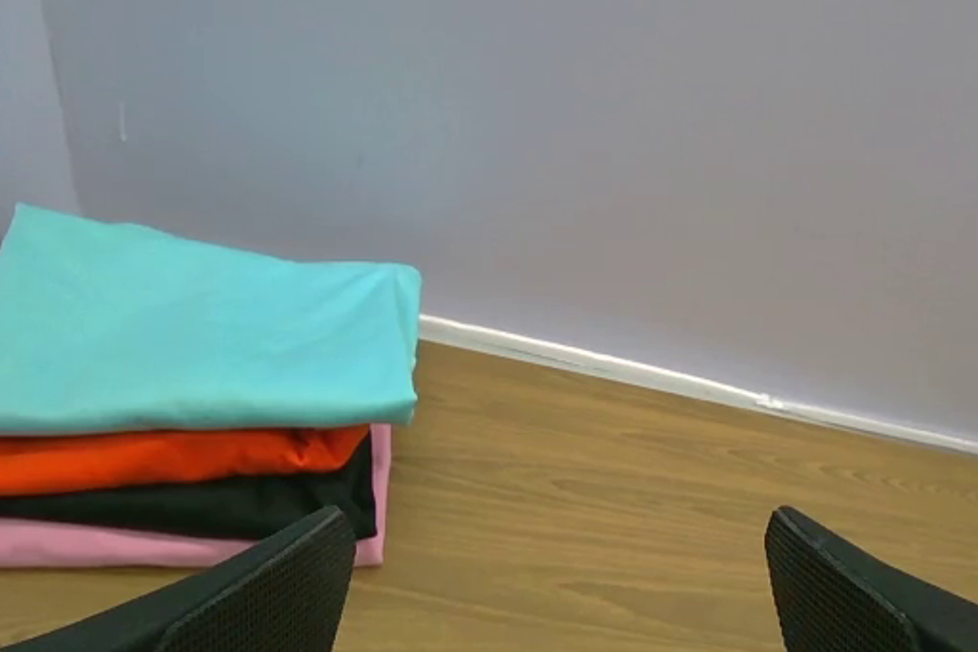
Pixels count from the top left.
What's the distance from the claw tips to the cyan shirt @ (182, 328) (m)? 0.373 metres.
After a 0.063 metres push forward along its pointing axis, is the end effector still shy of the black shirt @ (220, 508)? Yes.
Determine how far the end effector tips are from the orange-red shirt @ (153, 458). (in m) 0.337 metres.
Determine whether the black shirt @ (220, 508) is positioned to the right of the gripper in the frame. No.
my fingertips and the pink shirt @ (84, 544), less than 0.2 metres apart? No.
